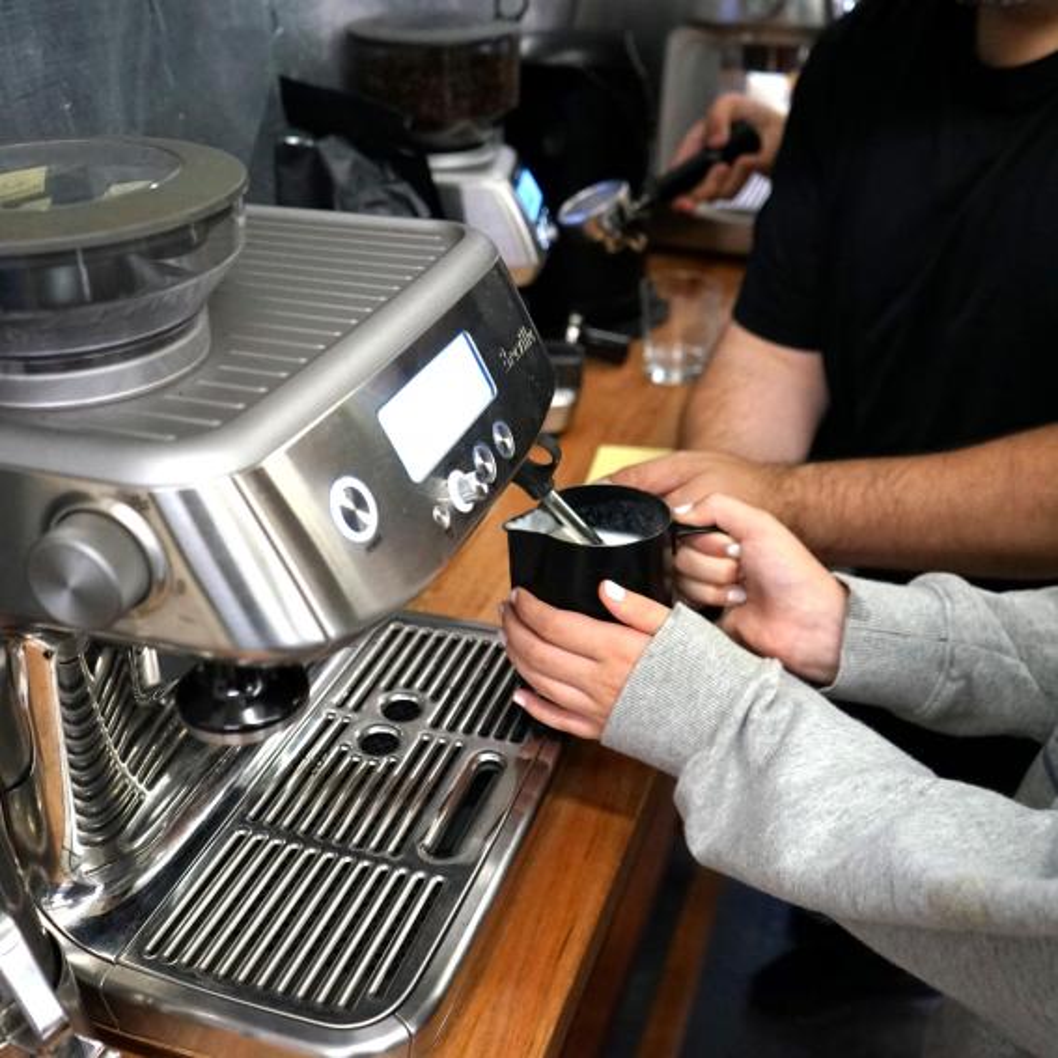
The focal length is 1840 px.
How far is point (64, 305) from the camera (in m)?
0.942
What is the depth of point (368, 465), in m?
0.984
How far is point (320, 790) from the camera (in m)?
1.204
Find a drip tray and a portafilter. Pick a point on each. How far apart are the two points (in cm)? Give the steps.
Drip tray: at (357, 851), depth ≈ 116.2 cm
Portafilter: at (629, 211), depth ≈ 185.0 cm
Offset in the image plane ≈ 56.3 cm
Depth offset = 185.0 - 116.2 = 68.8 cm
Straight-line distance = sqrt(offset in the image plane^2 + depth offset^2) = sqrt(56.3^2 + 68.8^2) = 88.9 cm
